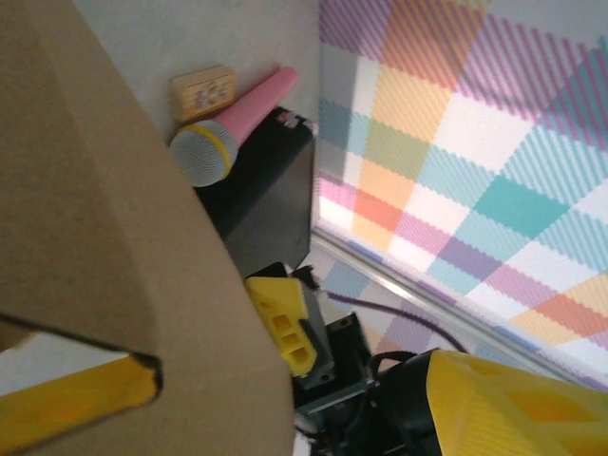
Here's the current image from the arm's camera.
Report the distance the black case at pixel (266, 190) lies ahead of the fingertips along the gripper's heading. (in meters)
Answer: 0.270 m
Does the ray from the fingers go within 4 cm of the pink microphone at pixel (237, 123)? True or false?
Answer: false
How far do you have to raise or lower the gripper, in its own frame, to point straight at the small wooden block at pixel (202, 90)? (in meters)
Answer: 0.042 m up
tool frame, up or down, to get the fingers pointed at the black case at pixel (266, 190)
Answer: down
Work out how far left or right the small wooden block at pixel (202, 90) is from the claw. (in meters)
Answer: 0.075 m left
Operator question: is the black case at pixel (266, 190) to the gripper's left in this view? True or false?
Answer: true
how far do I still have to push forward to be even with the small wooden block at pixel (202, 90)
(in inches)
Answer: 9.5 in
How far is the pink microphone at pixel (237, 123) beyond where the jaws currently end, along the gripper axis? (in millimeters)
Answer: 264 mm
